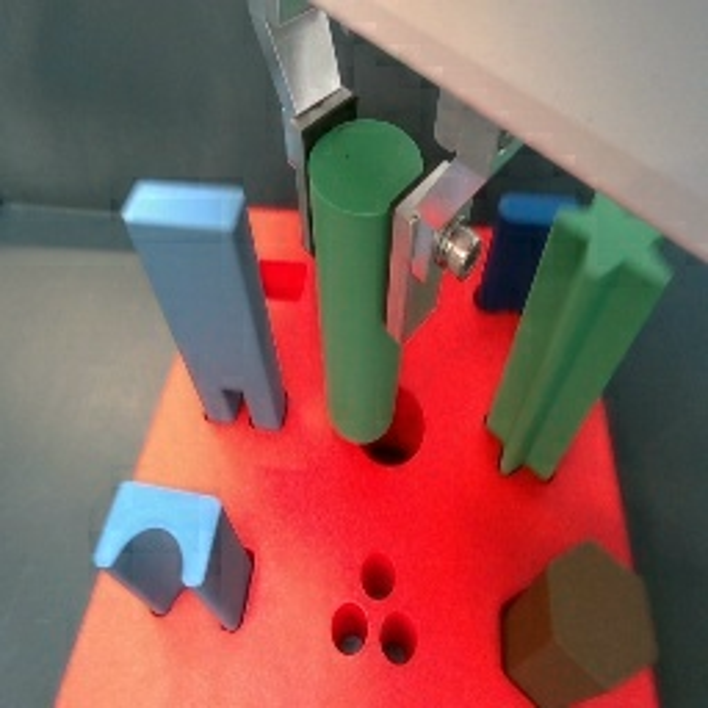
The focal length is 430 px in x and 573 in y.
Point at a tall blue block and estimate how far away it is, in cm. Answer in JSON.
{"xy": [192, 241], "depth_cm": 14.6}
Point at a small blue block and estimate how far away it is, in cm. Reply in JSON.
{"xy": [524, 222], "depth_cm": 21.1}
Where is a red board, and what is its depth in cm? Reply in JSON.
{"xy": [452, 540], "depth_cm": 19.2}
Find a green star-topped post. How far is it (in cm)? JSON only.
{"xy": [604, 272], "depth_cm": 12.5}
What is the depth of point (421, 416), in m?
0.22
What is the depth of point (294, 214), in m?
0.30
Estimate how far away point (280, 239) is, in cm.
28.5
